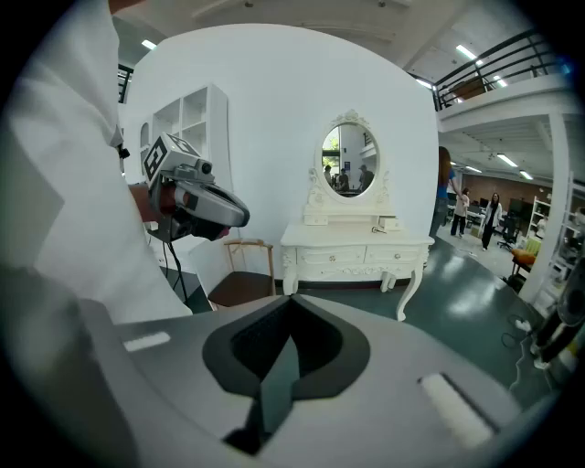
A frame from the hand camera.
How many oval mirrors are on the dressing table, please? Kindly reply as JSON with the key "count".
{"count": 1}
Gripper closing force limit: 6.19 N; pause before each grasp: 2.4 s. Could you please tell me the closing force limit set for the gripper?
The gripper's closing force limit is 6.19 N.
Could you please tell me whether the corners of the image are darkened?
Yes, the corners are black, as is typical of a fisheye lens.
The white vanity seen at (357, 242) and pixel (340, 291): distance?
86.1 cm.
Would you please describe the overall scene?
This is a wide fisheye view of a large indoor space with a dark green floor and a curved-looking white wall. An ornate white piece of furniture stands against the wall, and someone in white is close by on the left with a handheld device. On the right, several people stand near a work area beneath a railed upper level.
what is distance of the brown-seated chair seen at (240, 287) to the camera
97.6 cm.
